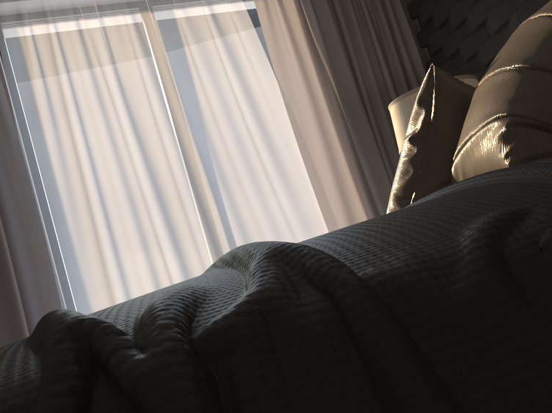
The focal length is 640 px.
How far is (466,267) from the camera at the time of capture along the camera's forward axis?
1.29 feet

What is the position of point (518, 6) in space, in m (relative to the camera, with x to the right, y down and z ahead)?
(1.14, -0.94, 2.88)

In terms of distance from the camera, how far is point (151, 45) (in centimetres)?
377

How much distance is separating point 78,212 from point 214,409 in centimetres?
332

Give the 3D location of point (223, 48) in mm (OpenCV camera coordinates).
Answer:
(-312, -957, 3948)

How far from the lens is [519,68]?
3.91 ft

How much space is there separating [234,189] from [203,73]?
0.73 m

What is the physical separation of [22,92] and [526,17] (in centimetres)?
258

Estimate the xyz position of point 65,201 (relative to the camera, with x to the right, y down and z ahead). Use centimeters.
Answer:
(-109, -3, 354)

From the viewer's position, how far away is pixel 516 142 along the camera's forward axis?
3.68 feet

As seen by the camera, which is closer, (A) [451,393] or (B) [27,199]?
(A) [451,393]

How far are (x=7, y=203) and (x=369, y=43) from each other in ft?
7.64

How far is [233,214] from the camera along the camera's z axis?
12.3 feet

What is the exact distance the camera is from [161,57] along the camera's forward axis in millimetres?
3763

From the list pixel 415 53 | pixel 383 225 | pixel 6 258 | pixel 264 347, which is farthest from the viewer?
pixel 415 53

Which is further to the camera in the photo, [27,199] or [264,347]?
[27,199]

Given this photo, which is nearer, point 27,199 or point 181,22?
point 27,199

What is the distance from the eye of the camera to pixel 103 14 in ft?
12.3

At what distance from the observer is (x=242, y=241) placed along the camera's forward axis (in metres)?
3.75

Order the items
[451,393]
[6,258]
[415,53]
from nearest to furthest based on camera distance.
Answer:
[451,393] → [6,258] → [415,53]

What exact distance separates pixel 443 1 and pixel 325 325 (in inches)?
141

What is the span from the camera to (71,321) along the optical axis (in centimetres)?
40

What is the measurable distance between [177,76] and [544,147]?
119 inches
